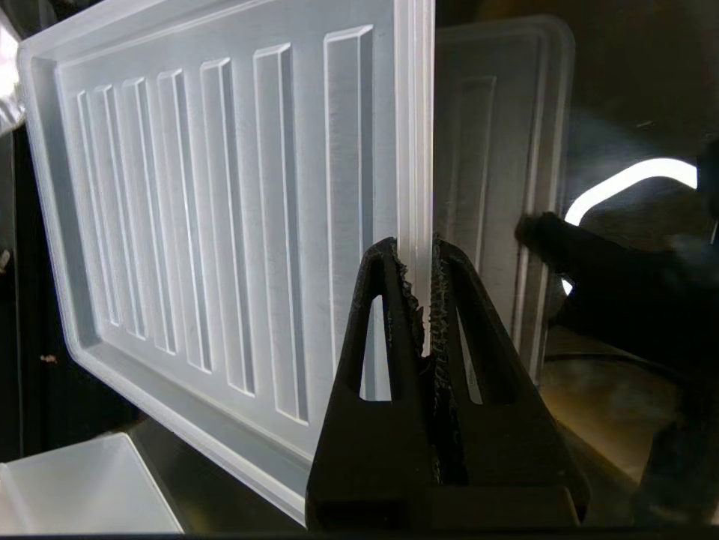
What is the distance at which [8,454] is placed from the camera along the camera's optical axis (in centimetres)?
42.4

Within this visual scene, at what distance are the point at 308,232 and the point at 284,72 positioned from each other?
0.060 meters

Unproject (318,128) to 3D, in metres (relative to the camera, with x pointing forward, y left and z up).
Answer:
(0.175, 0.015, 0.051)

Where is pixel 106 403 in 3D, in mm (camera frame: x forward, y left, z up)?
(379, 198, -105)

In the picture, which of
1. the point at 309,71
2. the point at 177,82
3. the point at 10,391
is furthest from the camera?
the point at 10,391

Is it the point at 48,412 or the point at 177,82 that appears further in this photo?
the point at 48,412

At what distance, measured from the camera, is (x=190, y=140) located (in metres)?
0.217

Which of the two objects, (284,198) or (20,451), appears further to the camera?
(20,451)

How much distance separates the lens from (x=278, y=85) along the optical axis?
181mm

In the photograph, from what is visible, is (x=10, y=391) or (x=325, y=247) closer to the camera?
(x=325, y=247)

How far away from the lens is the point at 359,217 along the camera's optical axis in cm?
17.5

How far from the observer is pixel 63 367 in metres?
0.405

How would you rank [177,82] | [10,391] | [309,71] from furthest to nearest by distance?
[10,391]
[177,82]
[309,71]

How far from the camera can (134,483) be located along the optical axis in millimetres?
318

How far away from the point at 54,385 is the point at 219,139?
33.0 cm

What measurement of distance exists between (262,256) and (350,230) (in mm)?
48

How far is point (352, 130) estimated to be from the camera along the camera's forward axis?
168 mm

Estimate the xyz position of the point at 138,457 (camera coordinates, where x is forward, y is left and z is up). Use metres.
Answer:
(0.327, 0.150, -0.127)

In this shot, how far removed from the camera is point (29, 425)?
1.386 feet

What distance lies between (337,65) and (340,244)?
0.063 meters

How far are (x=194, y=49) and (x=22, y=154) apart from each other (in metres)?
0.232

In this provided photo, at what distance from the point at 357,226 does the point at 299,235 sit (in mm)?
28

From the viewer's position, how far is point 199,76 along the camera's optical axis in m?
0.206
